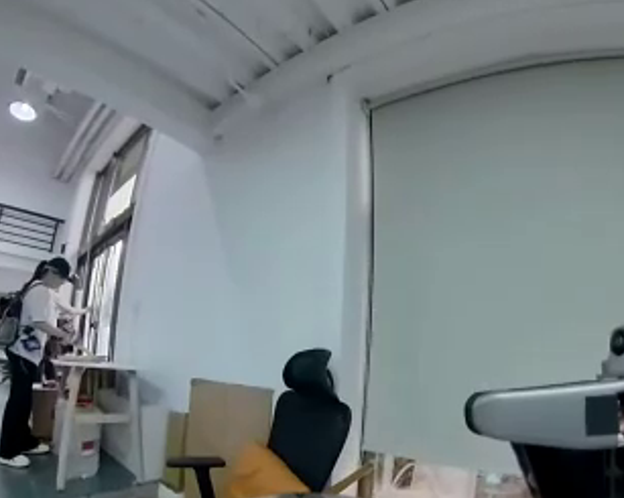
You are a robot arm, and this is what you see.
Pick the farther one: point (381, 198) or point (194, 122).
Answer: Probably point (194, 122).
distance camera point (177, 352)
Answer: It's 179 centimeters away.
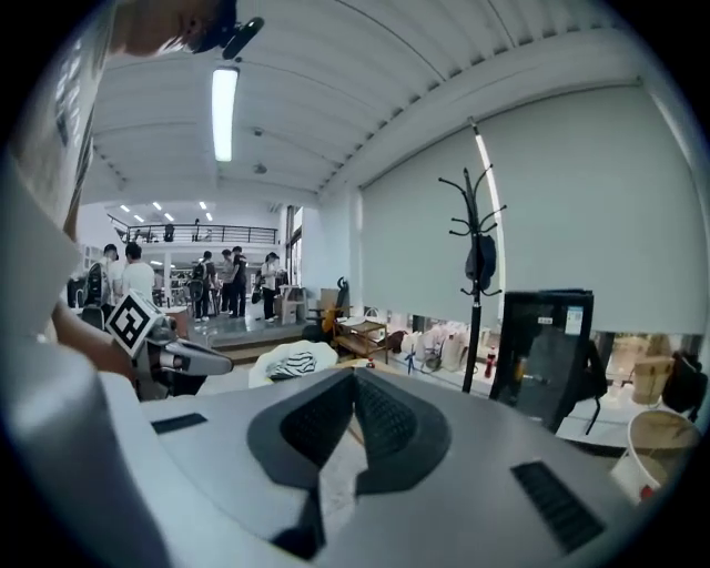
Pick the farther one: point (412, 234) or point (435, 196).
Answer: Probably point (412, 234).
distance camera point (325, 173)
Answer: It's 250 centimeters away.
